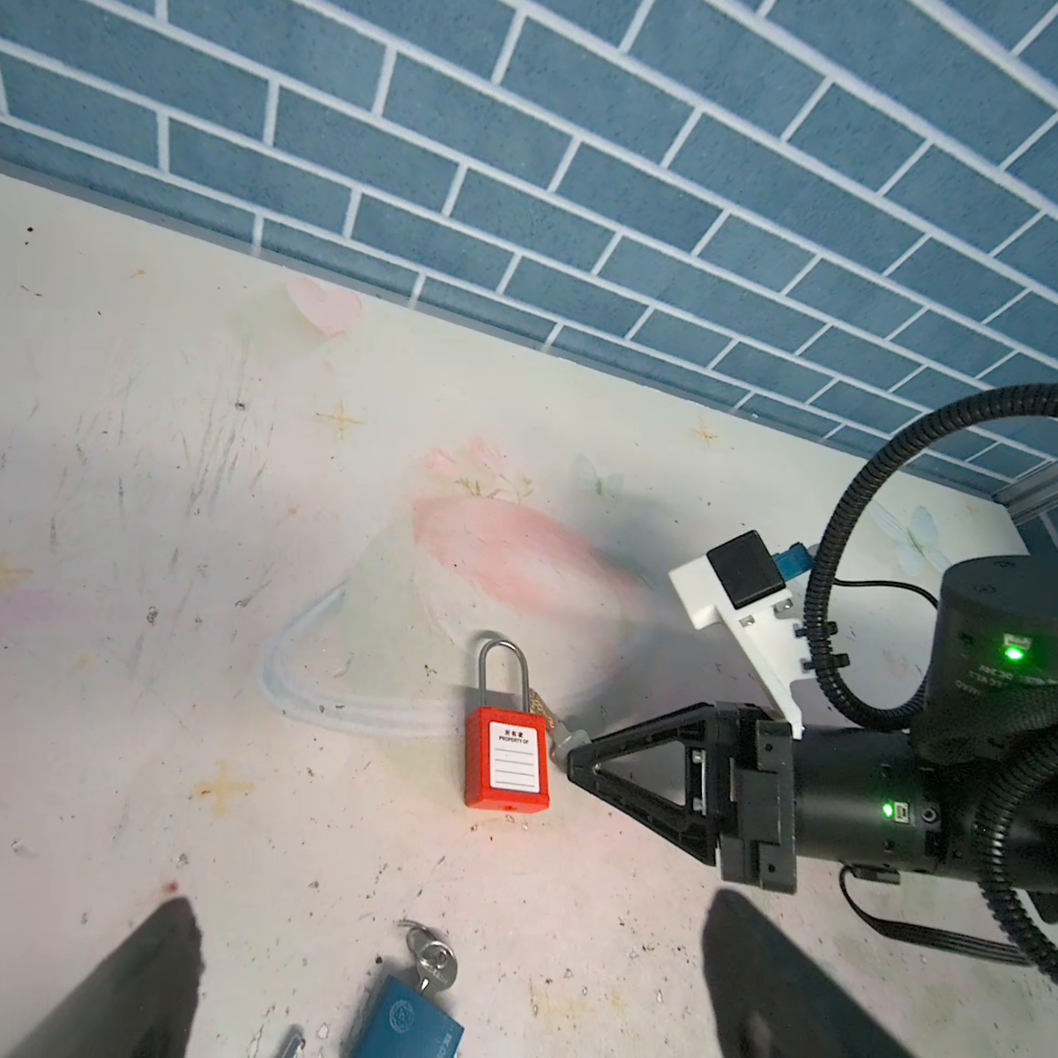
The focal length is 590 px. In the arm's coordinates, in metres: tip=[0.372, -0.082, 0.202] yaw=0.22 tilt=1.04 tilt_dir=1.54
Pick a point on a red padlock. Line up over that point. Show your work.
Red padlock: pixel (502, 733)
Going straight down, the gripper lands at: (259, 940)
Error right in the picture ≈ 0.104 m
Error up in the picture ≈ 0.085 m
Picture right, in the arm's axes = (cos(yaw), sin(yaw)) = (cos(0.22), sin(0.22)) = (0.976, 0.218)
Picture up, in the arm's axes = (-sin(yaw), cos(yaw)) = (-0.218, 0.976)
Move = error right × picture right + error up × picture up = 0.104 × (0.976, 0.218) + 0.085 × (-0.218, 0.976) = (0.083, 0.106) m
Target = tip + move = (0.372, -0.082) + (0.083, 0.106) = (0.455, 0.024) m
Length of the move = √(0.083² + 0.106²) = 0.135 m
Lined up to begin with (within 0.02 m)? 0.135 ≥ 0.02, so no
